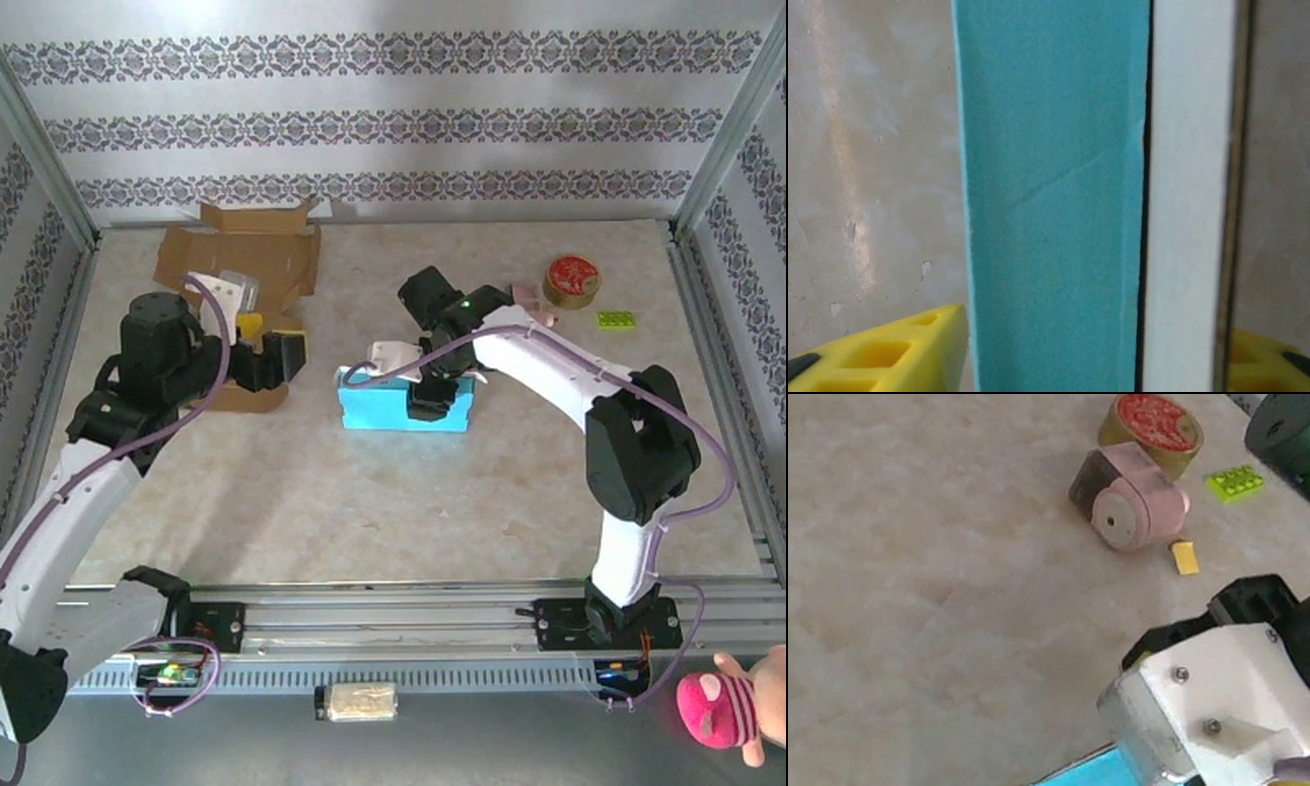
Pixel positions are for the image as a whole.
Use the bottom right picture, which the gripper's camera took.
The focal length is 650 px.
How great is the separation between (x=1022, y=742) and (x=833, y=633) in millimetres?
145

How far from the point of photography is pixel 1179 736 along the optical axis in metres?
0.217

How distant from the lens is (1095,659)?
487 millimetres

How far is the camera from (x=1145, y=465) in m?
0.562

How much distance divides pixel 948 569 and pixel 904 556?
0.035 meters

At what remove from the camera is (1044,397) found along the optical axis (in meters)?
0.679

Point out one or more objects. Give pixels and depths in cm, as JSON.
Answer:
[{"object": "pink roll", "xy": [1132, 500], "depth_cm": 53.0}]

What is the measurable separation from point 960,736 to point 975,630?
0.084 meters

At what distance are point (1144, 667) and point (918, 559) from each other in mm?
299

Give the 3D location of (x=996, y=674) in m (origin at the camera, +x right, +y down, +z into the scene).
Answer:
(-0.037, 0.059, 0.450)

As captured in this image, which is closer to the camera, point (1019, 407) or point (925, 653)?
point (925, 653)

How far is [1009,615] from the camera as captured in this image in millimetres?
485

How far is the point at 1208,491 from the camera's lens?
0.672m

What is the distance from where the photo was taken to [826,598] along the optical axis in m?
0.438

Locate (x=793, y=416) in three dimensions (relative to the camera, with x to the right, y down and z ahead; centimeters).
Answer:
(-21.9, -14.9, 53.7)

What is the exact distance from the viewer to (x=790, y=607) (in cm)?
42.4

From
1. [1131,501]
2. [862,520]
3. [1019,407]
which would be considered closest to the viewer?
[862,520]

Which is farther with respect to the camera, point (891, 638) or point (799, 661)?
point (891, 638)
